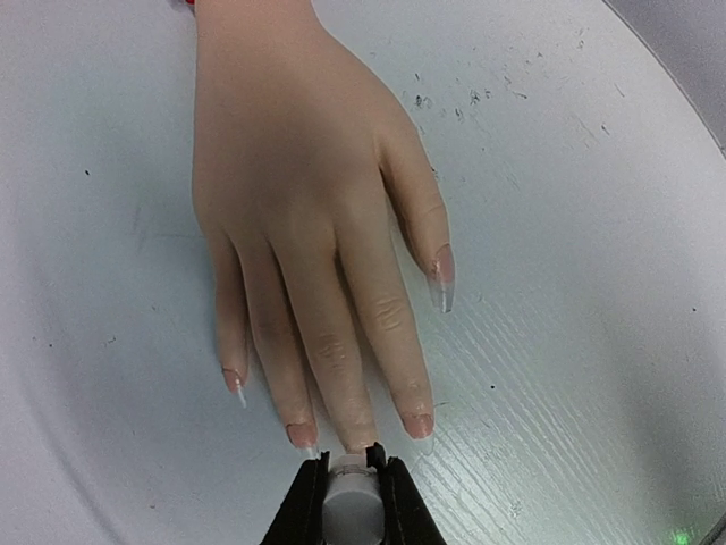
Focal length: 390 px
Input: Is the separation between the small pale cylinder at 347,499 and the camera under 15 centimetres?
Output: Yep
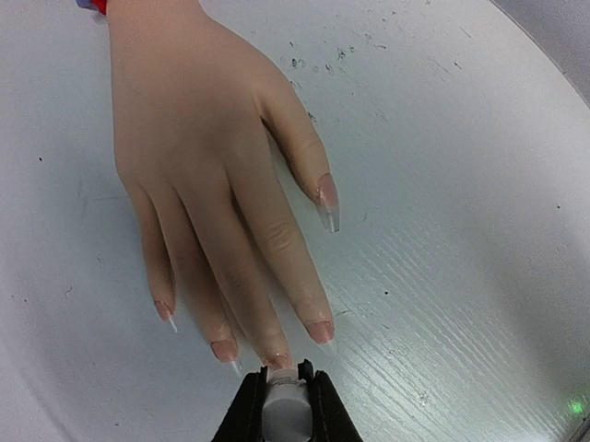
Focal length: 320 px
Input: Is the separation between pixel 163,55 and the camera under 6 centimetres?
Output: Nope
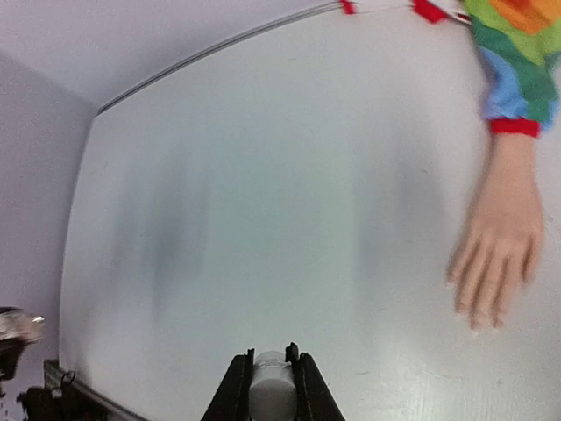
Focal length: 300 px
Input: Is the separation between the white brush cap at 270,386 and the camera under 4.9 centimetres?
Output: Nope
